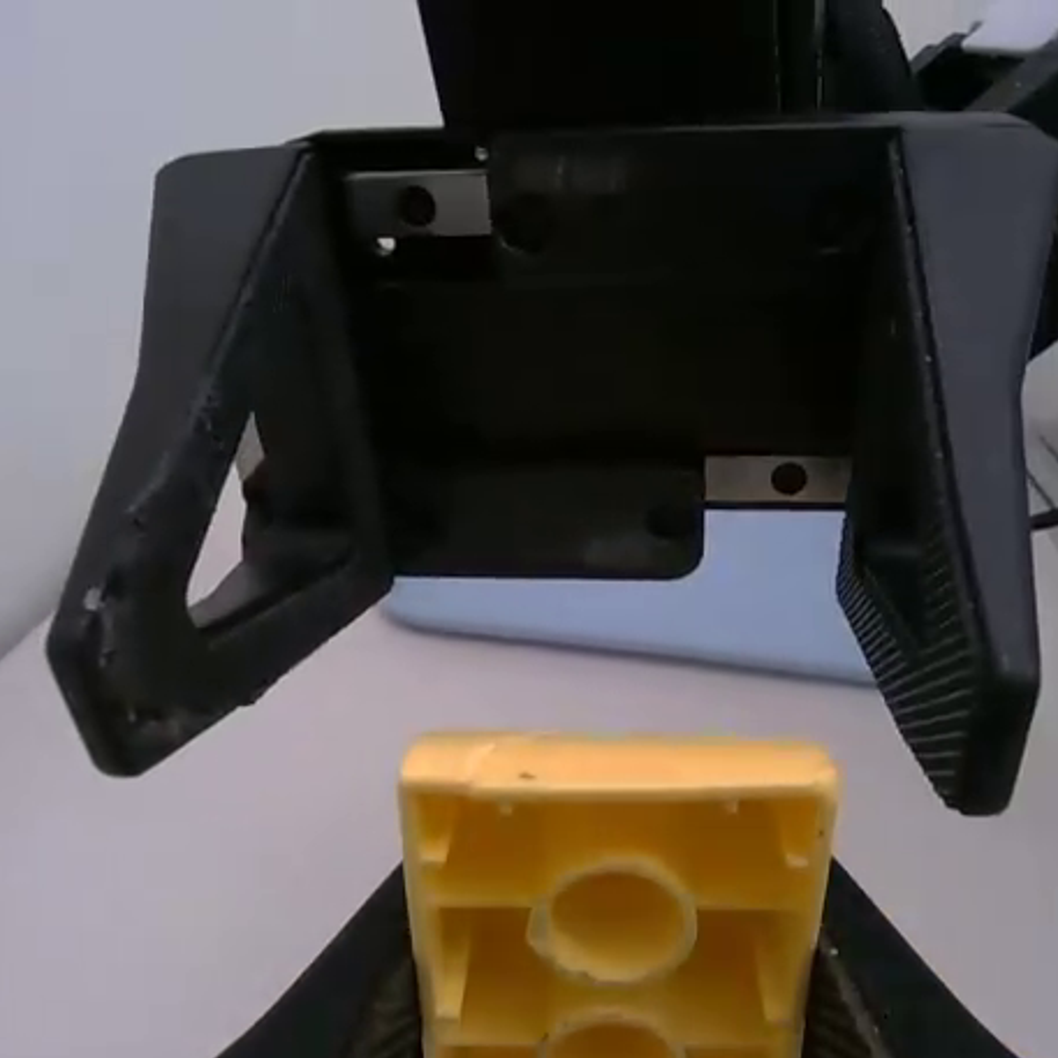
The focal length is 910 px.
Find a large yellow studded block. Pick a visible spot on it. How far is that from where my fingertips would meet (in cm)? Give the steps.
Where the fingertips would meet: pixel (612, 892), depth ≈ 9.5 cm
Large yellow studded block: pixel (616, 897), depth ≈ 7.2 cm
Forward = object depth - fingertip depth = 7.2 - 9.5 = -2.3 cm
Right of the fingertips ≈ 0.0 cm
Down from the fingertips ≈ -0.8 cm
Total distance = sqrt(forward^2 + right^2 + down^2) = sqrt((-2.3)^2 + 0.0^2 + (-0.8)^2) = 2.4 cm
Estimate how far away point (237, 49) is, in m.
0.68
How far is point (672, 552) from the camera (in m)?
0.15
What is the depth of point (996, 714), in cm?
6.8
